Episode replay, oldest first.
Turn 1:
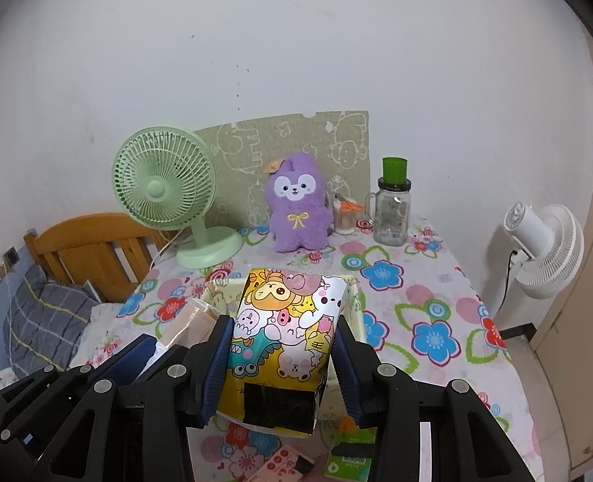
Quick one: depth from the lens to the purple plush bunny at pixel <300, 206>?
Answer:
~53.4 centimetres
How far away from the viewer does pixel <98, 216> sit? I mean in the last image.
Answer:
~65.6 centimetres
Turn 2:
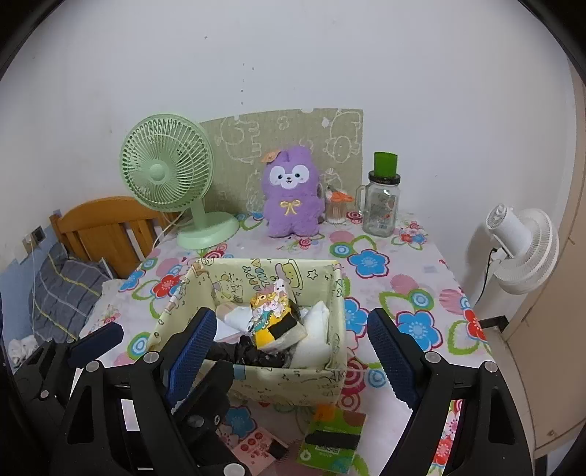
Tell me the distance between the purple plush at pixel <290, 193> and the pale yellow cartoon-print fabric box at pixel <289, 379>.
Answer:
~39.8 centimetres
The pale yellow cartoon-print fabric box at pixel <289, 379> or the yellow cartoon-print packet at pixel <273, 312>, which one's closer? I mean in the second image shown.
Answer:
the pale yellow cartoon-print fabric box
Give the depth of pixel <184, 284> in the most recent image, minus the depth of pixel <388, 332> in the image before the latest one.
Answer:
-8.0 centimetres
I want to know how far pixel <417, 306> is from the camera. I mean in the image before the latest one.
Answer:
~37.6 centimetres
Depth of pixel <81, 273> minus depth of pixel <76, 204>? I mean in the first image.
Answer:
~13.2 centimetres
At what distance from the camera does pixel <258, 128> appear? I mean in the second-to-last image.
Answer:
~56.6 centimetres
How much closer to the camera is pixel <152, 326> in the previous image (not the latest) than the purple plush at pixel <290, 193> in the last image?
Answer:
9.4 centimetres
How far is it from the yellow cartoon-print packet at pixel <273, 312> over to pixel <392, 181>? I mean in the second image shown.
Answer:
~35.9 centimetres
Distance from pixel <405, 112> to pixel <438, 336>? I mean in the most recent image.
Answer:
~52.1 centimetres
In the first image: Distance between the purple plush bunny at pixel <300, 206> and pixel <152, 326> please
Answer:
~37.9 centimetres
